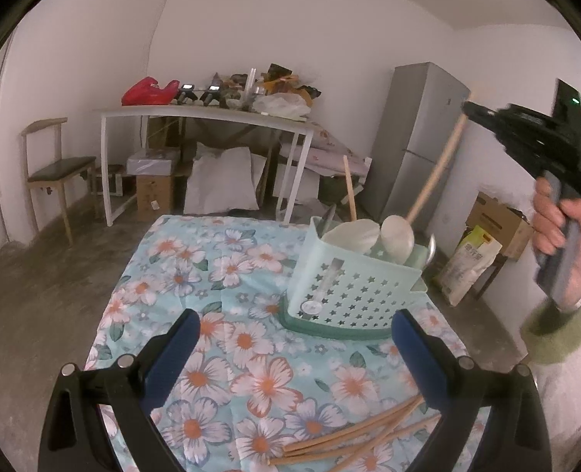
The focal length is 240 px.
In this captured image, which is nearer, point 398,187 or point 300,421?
point 300,421

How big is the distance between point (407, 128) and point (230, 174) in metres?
1.48

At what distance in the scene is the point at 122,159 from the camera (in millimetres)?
1735

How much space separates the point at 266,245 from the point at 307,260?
0.567 feet

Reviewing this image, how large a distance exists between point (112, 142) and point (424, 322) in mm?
2385

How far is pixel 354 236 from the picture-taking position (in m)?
0.23

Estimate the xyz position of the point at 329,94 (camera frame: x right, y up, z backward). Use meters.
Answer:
(0.368, 1.352, -1.941)

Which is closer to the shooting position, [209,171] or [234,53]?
[209,171]

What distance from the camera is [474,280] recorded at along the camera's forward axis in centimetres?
113.1

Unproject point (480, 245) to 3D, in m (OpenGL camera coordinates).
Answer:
(1.201, -0.042, -1.147)

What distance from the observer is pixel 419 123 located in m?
1.59

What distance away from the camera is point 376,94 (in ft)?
6.42

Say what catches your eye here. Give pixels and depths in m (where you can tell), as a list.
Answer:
- flowered tablecloth [223, 265]: 0.357 m
- pale green star-holed utensil basket [354, 288]: 0.253 m
- upright chopstick [349, 188]
- white table [200, 113]: 0.915 m
- wooden chair [54, 169]
- grey fridge [420, 142]: 1.669 m

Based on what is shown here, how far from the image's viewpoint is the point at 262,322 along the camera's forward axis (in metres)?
0.28

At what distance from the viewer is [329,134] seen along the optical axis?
2.09 meters

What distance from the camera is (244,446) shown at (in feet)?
0.48

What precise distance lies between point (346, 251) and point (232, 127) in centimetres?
192.1

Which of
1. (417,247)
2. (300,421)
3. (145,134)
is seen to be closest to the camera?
(300,421)
